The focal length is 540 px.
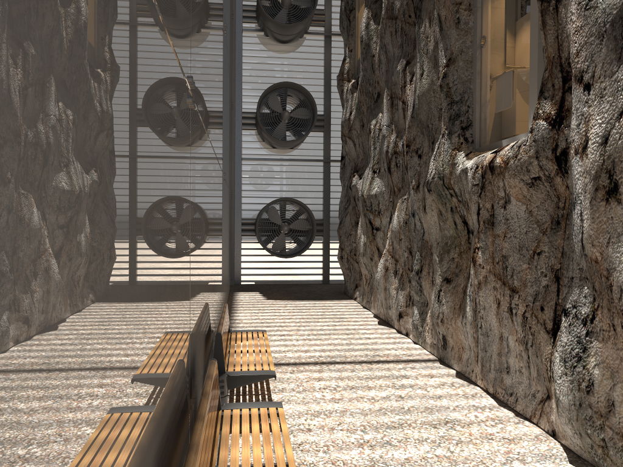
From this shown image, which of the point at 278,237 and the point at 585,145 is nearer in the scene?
the point at 585,145

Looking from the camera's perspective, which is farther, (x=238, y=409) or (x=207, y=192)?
(x=207, y=192)

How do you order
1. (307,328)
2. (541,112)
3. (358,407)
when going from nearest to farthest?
(541,112) < (358,407) < (307,328)

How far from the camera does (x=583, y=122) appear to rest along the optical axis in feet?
12.9

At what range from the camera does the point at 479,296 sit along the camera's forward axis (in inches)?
219

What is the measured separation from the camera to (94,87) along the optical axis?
3.75ft

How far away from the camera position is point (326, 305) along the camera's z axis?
38.0 ft

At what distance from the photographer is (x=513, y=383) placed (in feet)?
17.0

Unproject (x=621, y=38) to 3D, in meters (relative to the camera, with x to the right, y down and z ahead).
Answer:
(2.06, -1.29, 3.58)

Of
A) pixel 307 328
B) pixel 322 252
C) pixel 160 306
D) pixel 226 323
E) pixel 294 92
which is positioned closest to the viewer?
pixel 160 306

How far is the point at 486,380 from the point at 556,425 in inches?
50.2

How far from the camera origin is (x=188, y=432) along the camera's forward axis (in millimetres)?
3189

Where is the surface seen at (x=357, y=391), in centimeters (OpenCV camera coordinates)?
(48, 165, 564)

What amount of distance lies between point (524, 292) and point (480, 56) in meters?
2.89

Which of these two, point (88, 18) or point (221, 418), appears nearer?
point (88, 18)

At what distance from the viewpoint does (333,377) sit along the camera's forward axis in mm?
6123

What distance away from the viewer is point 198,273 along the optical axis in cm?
382

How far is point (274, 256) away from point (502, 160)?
11069 millimetres

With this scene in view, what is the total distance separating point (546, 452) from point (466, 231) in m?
2.81

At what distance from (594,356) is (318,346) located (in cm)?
440

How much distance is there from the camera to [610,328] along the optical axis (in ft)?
12.1

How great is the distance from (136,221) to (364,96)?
399 inches

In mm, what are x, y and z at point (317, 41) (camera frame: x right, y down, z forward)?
(186, -5593, 15722)
